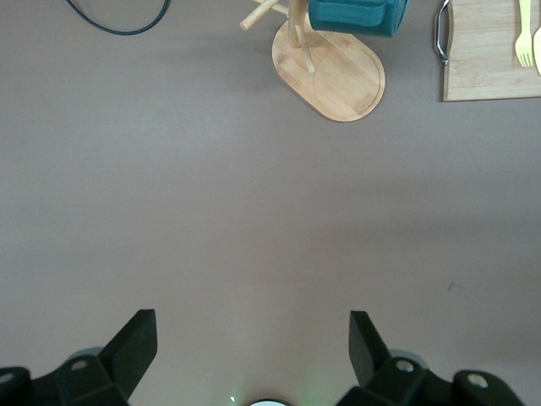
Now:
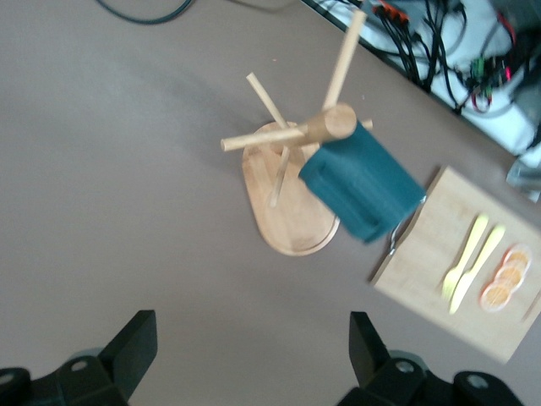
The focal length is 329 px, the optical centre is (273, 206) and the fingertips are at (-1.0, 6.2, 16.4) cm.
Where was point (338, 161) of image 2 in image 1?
out of view
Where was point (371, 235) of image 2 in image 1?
[382, 19]
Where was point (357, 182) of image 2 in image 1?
out of view
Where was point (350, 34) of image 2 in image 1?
out of view
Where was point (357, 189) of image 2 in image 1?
out of view
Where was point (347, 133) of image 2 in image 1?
out of view
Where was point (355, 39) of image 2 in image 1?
out of view
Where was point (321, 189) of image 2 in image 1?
[325, 10]
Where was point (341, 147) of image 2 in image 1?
out of view
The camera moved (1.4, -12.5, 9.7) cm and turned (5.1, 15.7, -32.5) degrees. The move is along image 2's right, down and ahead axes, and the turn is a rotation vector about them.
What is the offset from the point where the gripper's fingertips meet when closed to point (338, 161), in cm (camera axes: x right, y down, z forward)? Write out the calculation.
Same point in image 1: out of view, so can't triangulate
Depth ≈ 29.2 cm
Right of the camera = (x - centre x) * depth / focal length = (338 - 273) * 29.2 / 329 = 5.8 cm
Down from the camera = (y - centre y) * depth / focal length = (161 - 206) * 29.2 / 329 = -4.0 cm
Offset = (right, down, depth) - fingertips = (5.8, -4.0, 29.2) - (-1.0, 6.2, 16.4) = (6.8, -10.2, 12.8) cm
If I closed now, would that point be between the fingertips? no
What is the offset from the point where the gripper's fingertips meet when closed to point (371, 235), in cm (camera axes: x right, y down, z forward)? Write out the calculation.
Same point in image 1: (382, 19)
Lens distortion: small
With the camera's turn undone = (382, 19) rotated by (-5.1, -15.7, 32.5) degrees = (355, 121)
Shift in y = 121 - 235 = -114 px
Pixels from centre = 121 - 206 = -85 px
Depth = (focal length * move down - pixels from centre * move ahead) / shift = (329 * (-12.5) - (-85) * 9.7) / (-114) = (-4112.5 - (-824.5)) / (-114) = -3288 / (-114) = 28.8 cm
Right of the camera = (x - centre x) * depth / focal length = (371 - 273) * 28.8 / 329 = 8.6 cm
Down from the camera = (y - centre y) * depth / focal length = (235 - 206) * 28.8 / 329 = 2.5 cm
Offset = (right, down, depth) - fingertips = (8.6, 2.5, 28.8) - (-1.0, 6.2, 16.4) = (9.6, -3.7, 12.4) cm
If I closed now, would that point be between the fingertips? no
